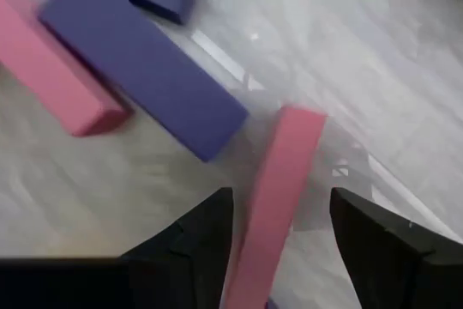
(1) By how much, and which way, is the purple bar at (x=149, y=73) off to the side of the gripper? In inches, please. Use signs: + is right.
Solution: -1.9
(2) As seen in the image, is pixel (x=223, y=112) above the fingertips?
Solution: yes
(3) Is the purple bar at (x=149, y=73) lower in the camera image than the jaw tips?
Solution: no
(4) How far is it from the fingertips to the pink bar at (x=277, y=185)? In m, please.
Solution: 0.010
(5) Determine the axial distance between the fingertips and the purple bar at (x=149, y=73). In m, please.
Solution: 0.006
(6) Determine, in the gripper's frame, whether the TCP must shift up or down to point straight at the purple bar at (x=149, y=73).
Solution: up
